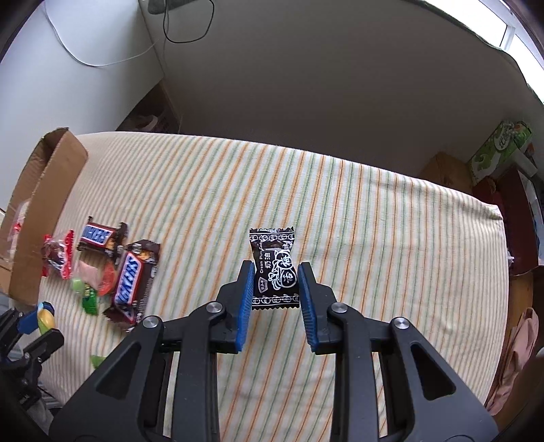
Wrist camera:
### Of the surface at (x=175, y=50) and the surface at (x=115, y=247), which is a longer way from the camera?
the surface at (x=175, y=50)

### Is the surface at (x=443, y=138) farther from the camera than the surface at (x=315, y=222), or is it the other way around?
the surface at (x=443, y=138)

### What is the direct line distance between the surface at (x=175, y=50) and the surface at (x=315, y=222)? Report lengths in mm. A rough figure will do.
635 mm

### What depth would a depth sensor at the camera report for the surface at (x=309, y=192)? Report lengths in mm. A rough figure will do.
174 mm

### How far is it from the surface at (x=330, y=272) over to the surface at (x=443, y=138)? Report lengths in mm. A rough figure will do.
641 mm

